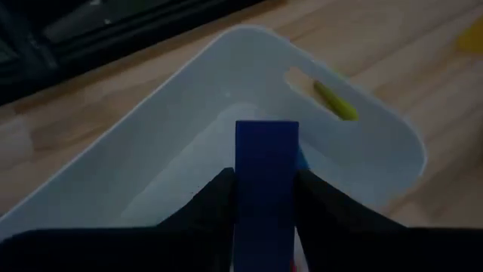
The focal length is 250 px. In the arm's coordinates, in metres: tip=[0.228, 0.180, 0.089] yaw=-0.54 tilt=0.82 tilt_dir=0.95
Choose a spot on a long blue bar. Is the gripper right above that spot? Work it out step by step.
Long blue bar: at (263, 181)
Spot straight below the gripper: (265, 180)
Error right in the picture: about -0.004 m
Error up in the picture: about -0.007 m
Picture right, in the arm's axes = (cos(yaw), sin(yaw)) = (cos(-0.54), sin(-0.54)) = (0.858, -0.514)
Picture up, in the arm's axes = (-sin(yaw), cos(yaw)) = (0.514, 0.858)
Move = error right * picture right + error up * picture up = -0.004 * (0.858, -0.514) + (-0.007) * (0.514, 0.858) = (-0.007, -0.004) m
Target = tip + move = (0.228, 0.180) + (-0.007, -0.004) = (0.221, 0.176) m
Length of the move = sqrt((-0.007)^2 + (-0.004)^2) = 0.008 m
Lined up (within 0.02 m)? 0.008 < 0.02, so yes
